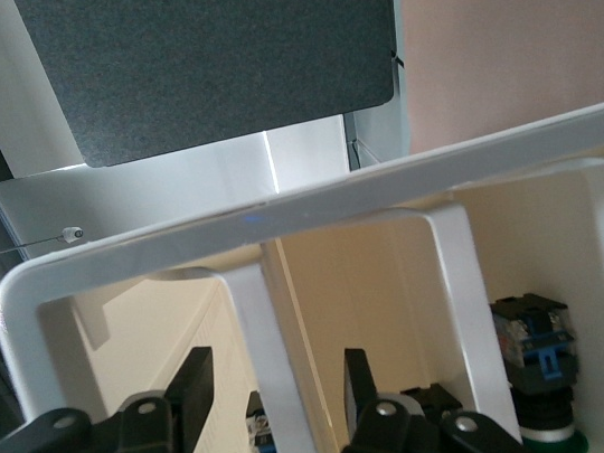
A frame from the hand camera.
**Is pixel x=185, y=276 more in the foreground than the green cap near x=560, y=451? (yes/no)**
Yes.

**Between pixel x=559, y=13 and pixel x=553, y=245, what's closest to the camera?**
Pixel x=553, y=245.

**Depth of pixel x=425, y=157 from the viewer?**
~5.0 inches.

**Camera-to-pixel x=453, y=399 range?**
~7.6 inches.

**Pixel x=494, y=189 closer than pixel x=161, y=444? (yes/no)**
No.

**Give me the direct distance from pixel x=185, y=276 to pixel x=559, y=13.**
~11.8 inches.

**Report the point-to-point distance between pixel x=425, y=157 and the green cap near x=560, y=451.**
~7.1 inches.

**Estimate the true distance between pixel x=494, y=189 and pixel x=553, y=245.**
~1.6 inches.

